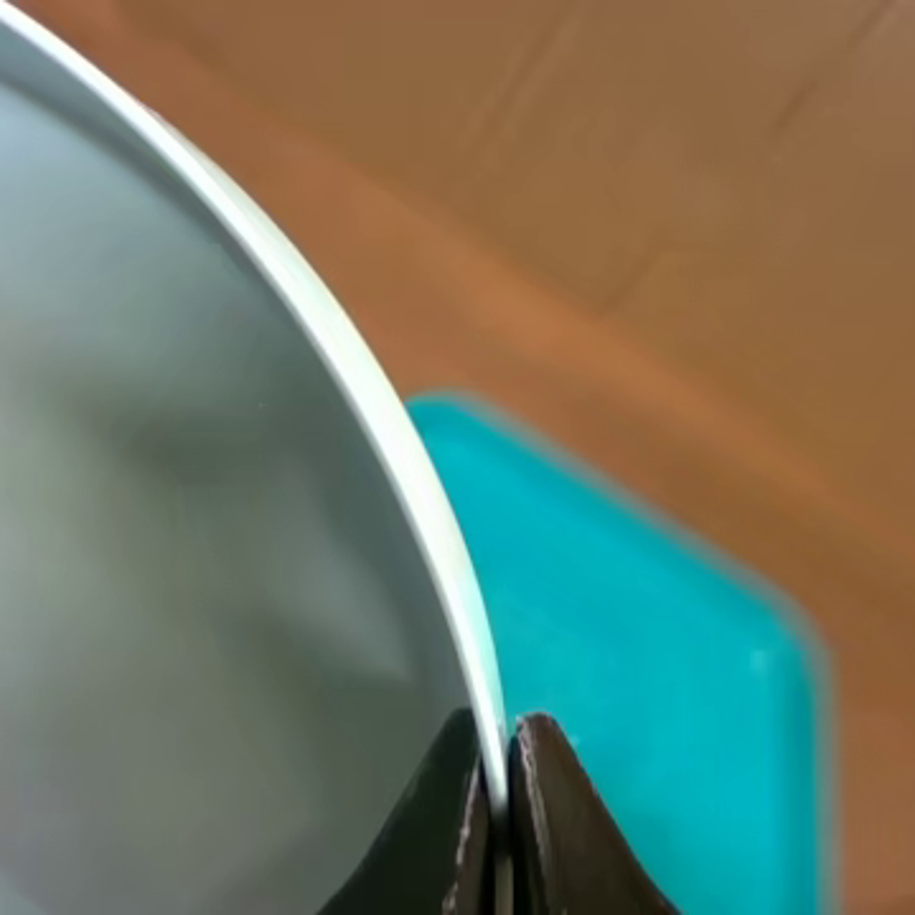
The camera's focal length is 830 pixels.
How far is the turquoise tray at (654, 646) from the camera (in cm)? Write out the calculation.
True size ≈ 31.9 cm
Edges: (422, 397), (829, 865)
Apparent size = √((829 − 422)² + (865 − 397)²) = 620 px
Distance from the camera = focal length × true size / apparent size = 830 × 31.9 / 620 = 42.7 cm
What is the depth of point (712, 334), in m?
0.616
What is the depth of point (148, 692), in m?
0.121
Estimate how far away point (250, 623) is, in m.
0.114
